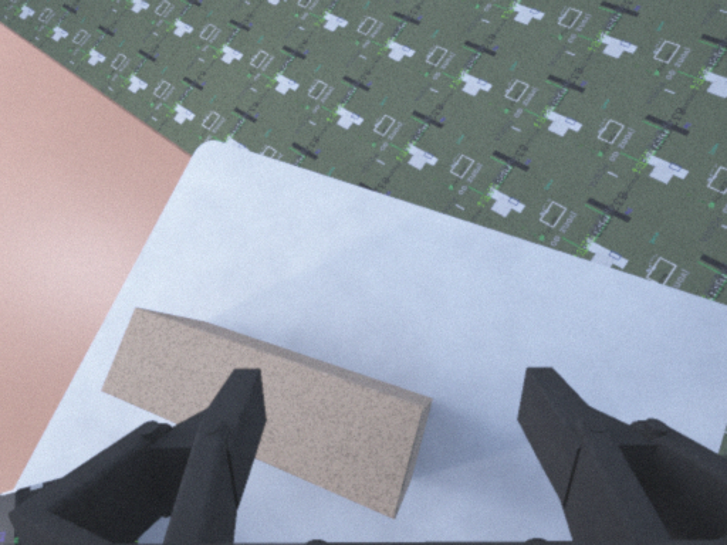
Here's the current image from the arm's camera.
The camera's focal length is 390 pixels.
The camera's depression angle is 71°.
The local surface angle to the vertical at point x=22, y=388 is 90°.
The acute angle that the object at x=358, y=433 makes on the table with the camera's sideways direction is 18°.
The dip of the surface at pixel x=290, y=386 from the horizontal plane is 0°.
